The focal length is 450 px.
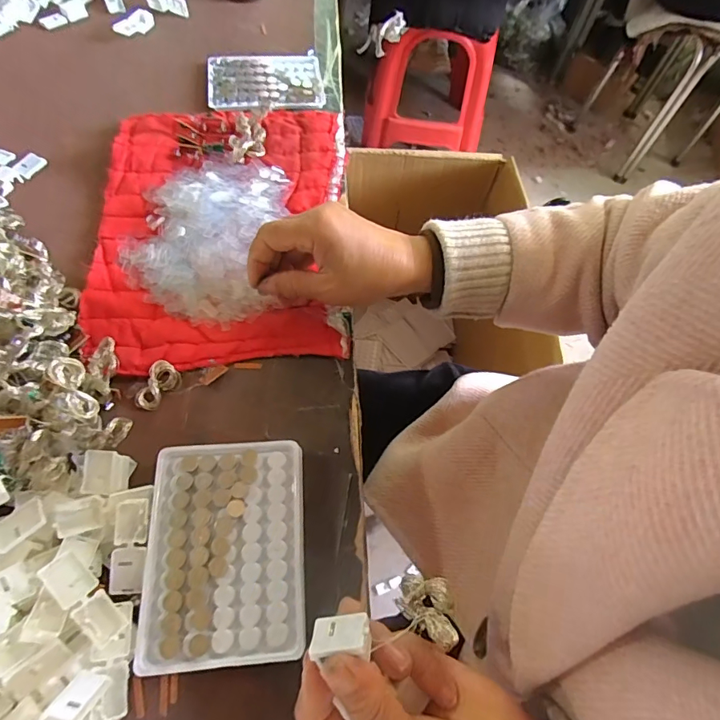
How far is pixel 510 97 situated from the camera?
1825 millimetres

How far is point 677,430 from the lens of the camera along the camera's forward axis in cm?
17.1

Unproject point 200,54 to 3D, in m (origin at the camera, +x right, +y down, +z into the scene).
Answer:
(-0.195, -0.375, 0.554)

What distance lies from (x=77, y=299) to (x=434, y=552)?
0.363m

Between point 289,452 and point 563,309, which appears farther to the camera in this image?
point 563,309

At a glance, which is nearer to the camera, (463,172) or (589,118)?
(463,172)

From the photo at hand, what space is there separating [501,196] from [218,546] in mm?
847

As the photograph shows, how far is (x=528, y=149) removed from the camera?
1.611 meters

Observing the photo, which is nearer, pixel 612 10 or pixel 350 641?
pixel 350 641

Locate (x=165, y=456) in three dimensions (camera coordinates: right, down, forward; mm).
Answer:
(-133, 66, 309)

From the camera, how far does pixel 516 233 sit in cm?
34.2

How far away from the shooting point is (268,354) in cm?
36.7

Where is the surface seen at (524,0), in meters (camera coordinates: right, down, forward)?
(0.632, -1.379, 1.733)

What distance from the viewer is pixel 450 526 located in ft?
1.240

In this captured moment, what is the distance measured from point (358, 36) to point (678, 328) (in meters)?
2.133

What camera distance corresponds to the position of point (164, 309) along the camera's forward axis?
0.376m

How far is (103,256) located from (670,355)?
0.421m

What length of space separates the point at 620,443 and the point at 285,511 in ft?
0.667

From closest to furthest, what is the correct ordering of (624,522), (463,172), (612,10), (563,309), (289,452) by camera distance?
(624,522) → (289,452) → (563,309) → (463,172) → (612,10)

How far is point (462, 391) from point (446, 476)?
0.108 metres

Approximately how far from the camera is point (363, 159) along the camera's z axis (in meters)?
0.825

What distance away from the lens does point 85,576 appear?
258mm

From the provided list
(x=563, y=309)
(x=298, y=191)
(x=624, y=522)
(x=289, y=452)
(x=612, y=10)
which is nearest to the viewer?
(x=624, y=522)
